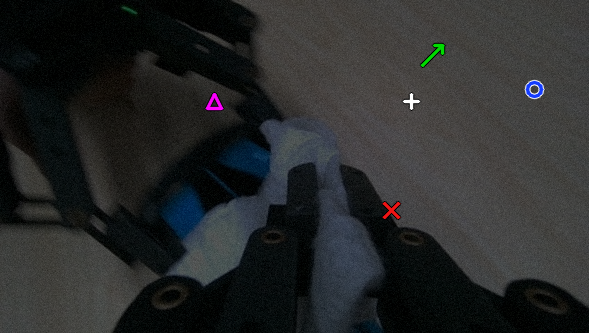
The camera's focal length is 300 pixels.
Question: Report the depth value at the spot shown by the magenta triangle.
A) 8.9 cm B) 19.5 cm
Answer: B) 19.5 cm

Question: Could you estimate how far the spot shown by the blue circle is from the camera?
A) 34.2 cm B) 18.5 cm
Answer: B) 18.5 cm

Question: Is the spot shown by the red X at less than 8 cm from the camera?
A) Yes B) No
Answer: B) No

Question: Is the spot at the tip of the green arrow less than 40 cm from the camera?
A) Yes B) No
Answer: A) Yes

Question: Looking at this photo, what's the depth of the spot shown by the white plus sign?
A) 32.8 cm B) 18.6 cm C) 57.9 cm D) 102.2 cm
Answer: B) 18.6 cm

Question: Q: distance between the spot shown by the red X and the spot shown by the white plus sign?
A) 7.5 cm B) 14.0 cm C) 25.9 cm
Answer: A) 7.5 cm

